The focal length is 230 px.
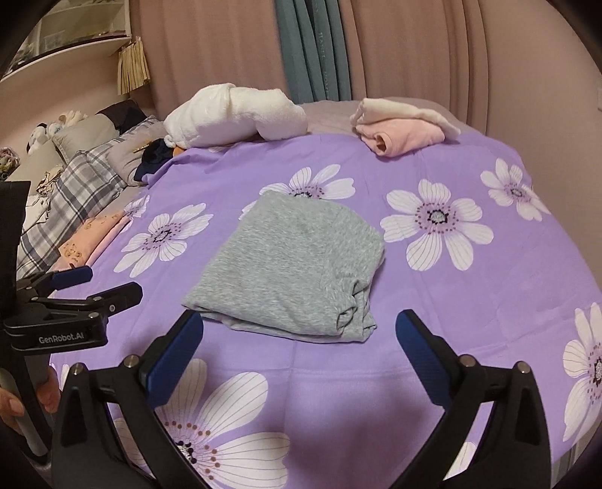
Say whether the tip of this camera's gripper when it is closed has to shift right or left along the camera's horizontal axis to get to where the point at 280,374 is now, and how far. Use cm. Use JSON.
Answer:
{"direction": "left", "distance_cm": 2.4}

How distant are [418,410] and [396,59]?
147.3 cm

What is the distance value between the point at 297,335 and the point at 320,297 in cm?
5.1

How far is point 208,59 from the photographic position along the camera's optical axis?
1.039 metres

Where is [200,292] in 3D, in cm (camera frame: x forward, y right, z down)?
(25.8, -12.3, 5.6)

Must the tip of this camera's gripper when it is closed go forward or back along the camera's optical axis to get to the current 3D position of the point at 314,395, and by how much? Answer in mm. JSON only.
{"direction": "forward", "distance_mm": 65}

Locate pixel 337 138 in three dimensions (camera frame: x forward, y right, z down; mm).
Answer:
(603, 100, -305)

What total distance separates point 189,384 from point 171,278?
0.197 metres

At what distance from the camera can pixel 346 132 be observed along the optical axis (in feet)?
2.250

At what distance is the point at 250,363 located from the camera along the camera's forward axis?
0.225 meters

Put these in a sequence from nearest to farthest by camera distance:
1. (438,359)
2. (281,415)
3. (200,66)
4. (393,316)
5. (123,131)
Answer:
1. (438,359)
2. (281,415)
3. (393,316)
4. (123,131)
5. (200,66)

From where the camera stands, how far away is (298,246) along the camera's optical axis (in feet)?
1.014

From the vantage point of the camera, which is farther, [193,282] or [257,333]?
[193,282]

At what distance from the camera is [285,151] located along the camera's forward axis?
0.610 meters

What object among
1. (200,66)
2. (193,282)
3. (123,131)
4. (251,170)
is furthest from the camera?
(200,66)

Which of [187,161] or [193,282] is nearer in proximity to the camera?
[193,282]

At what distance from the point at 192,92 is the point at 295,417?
5.836ft

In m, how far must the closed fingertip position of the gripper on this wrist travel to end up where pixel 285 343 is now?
0.138

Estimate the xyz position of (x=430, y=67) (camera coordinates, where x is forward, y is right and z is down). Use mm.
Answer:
(867, 741, -1027)

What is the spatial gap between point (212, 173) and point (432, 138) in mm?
645

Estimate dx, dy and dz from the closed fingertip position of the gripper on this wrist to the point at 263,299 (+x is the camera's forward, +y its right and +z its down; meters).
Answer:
(0.123, -0.045, 0.024)

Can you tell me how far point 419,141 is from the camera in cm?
49.2

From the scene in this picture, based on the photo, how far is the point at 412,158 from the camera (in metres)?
0.505

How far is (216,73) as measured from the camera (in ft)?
3.662

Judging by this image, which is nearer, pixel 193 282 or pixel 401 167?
pixel 193 282

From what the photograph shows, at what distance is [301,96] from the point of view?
1173mm

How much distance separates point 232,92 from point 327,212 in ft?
1.720
